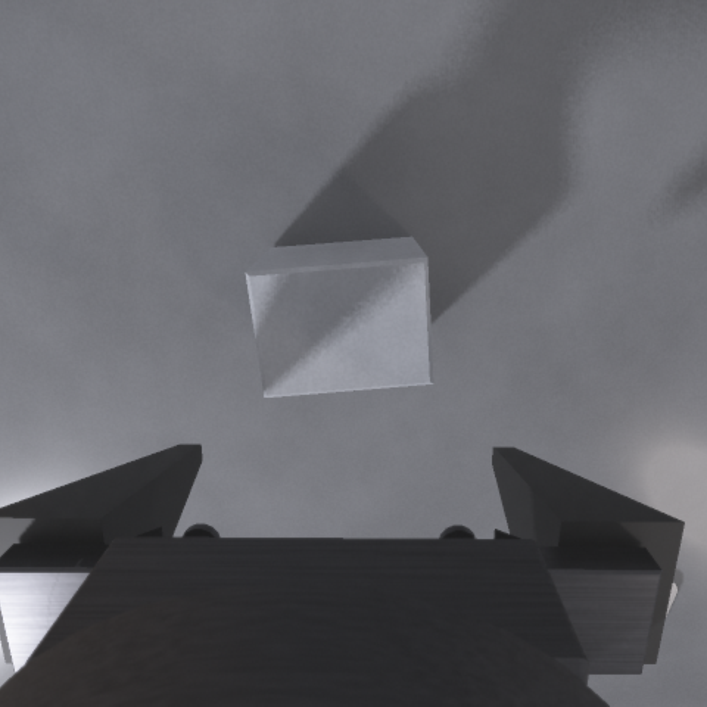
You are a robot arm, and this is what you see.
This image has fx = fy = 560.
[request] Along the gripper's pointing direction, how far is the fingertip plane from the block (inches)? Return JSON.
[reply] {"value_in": 0.3}
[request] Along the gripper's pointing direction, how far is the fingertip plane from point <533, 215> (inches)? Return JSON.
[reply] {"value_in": 1.9}
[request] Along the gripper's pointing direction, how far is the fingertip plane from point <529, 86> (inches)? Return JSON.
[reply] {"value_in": 1.9}
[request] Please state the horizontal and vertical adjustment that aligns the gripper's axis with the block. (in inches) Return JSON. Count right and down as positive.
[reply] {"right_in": 0.0, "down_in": -1.2}
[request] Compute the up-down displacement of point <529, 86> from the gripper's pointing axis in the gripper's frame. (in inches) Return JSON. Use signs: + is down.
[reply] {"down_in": -3.2}
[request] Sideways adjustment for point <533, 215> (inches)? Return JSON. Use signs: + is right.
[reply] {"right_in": 2.0}
